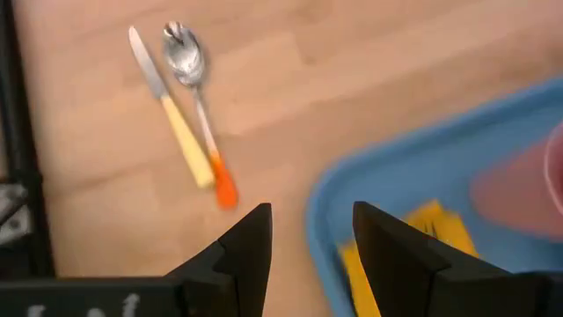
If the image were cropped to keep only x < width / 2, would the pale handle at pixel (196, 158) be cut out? no
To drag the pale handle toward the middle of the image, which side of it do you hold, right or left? right
